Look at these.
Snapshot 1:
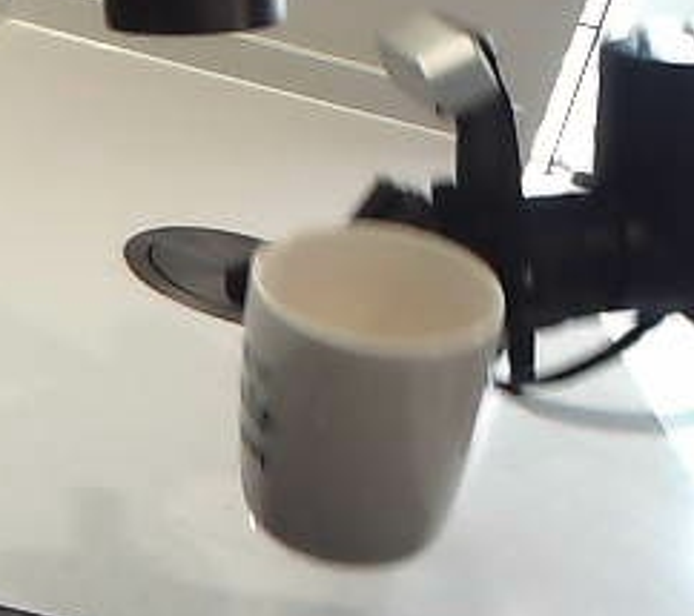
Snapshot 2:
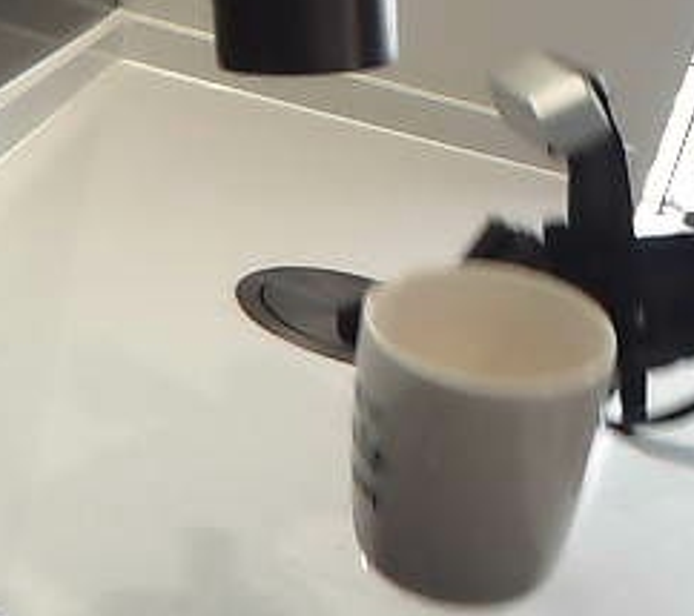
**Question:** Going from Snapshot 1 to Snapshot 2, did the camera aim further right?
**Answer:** no

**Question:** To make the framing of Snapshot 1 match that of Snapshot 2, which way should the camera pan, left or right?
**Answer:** left

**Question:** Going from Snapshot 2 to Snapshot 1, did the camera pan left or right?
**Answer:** right

